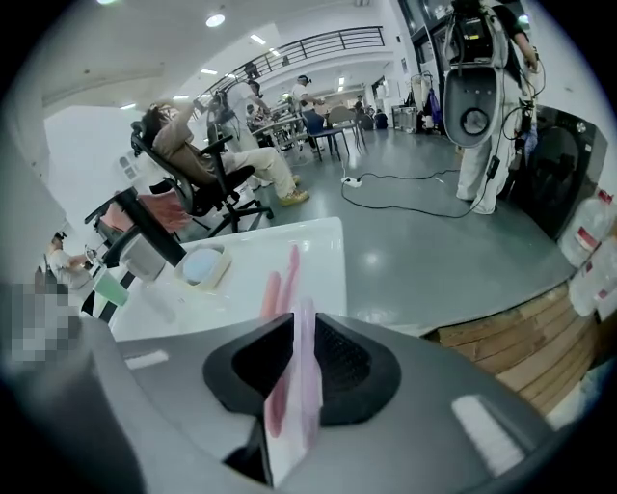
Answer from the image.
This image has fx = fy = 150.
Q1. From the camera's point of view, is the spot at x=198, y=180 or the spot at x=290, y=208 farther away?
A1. spot at x=290, y=208

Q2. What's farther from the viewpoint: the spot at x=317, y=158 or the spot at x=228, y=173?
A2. spot at x=317, y=158

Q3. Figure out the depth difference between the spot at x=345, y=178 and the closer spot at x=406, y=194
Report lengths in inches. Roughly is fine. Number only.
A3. 16

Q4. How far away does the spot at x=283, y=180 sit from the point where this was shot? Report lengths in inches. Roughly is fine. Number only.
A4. 47

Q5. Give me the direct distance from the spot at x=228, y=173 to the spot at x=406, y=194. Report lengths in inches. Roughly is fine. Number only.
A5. 53

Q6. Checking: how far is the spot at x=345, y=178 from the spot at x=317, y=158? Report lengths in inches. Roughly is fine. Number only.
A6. 50

